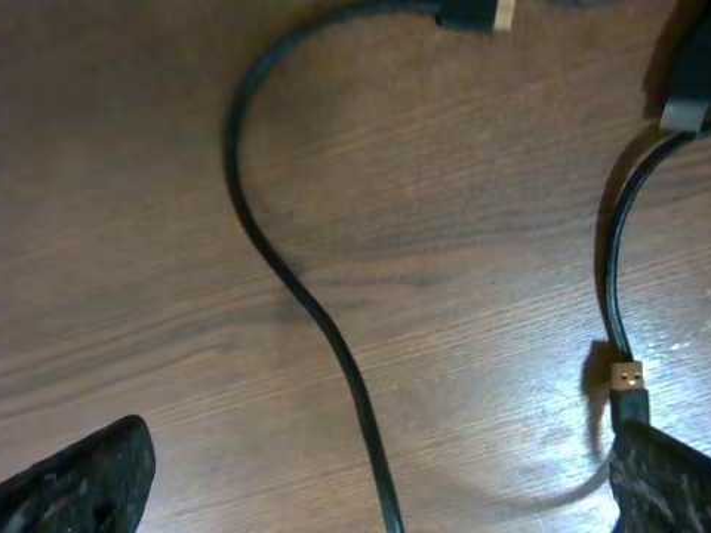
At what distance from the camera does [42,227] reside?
0.715 feet

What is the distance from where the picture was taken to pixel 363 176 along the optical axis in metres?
0.203

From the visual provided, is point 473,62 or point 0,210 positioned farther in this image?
point 0,210

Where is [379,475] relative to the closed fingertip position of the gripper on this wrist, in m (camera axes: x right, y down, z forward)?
(0.006, 0.065, 0.133)

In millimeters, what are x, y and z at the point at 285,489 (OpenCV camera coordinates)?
(-33, 107, 233)

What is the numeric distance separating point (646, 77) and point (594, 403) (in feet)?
0.465

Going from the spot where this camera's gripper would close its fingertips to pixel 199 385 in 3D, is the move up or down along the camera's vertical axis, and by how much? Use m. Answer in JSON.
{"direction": "down", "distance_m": 0.020}

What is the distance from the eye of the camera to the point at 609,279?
200 mm

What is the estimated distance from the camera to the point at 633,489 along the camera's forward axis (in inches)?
3.30

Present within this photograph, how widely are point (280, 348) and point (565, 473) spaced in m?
0.145

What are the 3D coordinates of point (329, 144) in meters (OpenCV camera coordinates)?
(-0.010, -0.051, 0.201)

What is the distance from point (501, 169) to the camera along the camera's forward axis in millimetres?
197

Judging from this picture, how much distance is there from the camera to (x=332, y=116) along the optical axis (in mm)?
199

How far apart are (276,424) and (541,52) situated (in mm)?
198

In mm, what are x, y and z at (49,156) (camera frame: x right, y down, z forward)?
(-130, -47, 212)

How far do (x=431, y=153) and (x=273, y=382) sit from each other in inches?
4.90

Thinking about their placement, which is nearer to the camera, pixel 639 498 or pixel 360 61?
pixel 639 498

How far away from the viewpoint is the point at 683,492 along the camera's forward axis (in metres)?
0.070

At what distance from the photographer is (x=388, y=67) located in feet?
0.636

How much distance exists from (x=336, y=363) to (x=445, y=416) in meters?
0.056

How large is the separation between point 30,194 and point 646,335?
27.7cm

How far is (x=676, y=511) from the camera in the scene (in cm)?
7.2

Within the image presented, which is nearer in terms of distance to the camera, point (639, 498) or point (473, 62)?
point (639, 498)

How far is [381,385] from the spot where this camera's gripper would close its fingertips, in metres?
0.126

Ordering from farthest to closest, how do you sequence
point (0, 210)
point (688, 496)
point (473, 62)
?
point (0, 210)
point (473, 62)
point (688, 496)

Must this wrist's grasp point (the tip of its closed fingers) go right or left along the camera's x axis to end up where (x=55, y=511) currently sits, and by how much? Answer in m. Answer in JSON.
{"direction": "left", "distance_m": 0.048}

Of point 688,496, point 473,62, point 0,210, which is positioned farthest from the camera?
point 0,210
